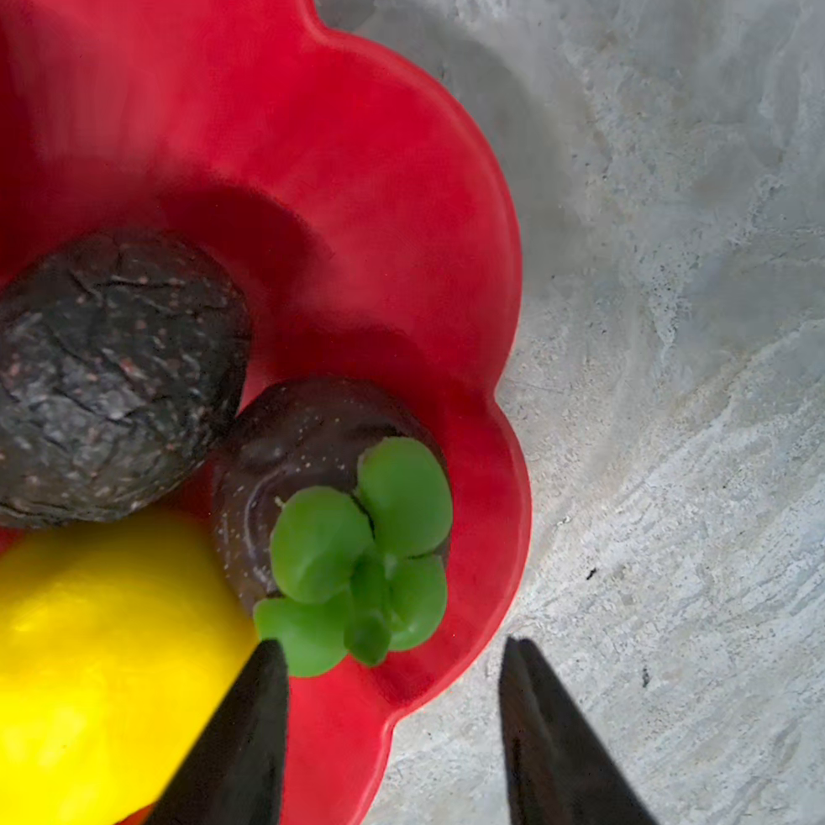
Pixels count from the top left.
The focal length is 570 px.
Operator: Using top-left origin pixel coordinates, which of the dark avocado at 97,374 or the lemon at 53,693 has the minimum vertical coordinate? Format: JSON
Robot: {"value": "the dark avocado"}
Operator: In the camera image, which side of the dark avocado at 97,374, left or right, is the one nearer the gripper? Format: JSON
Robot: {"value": "right"}
